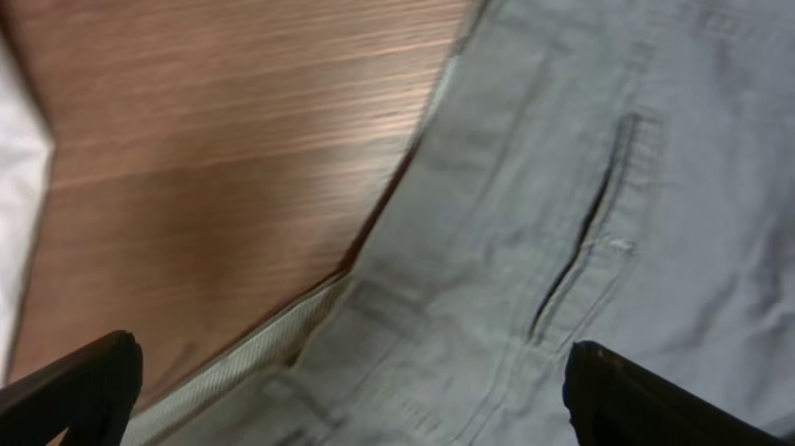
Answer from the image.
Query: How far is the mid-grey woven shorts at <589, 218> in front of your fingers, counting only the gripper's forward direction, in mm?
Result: Around 138 mm.
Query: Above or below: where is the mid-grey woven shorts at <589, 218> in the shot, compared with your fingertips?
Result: Above.
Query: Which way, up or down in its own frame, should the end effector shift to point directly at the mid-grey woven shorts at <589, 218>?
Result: Down.
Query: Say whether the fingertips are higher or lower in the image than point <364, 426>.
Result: Higher.
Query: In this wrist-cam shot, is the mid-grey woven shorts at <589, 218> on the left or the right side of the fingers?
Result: Right.
